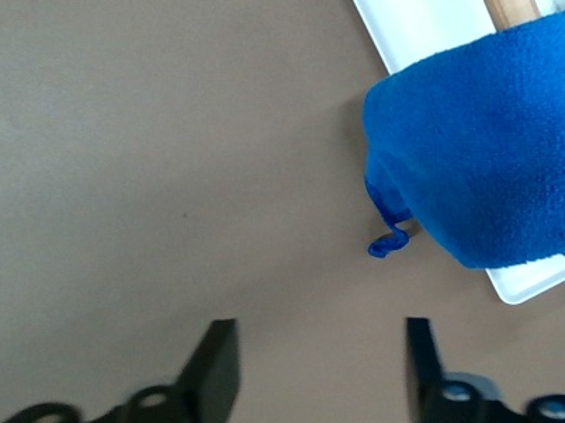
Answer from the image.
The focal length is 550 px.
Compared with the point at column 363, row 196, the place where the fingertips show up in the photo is lower.
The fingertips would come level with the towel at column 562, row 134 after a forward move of 11mm.
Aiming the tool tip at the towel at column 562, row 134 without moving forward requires 75mm to the right and 64mm up.
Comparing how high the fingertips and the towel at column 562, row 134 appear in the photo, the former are lower.
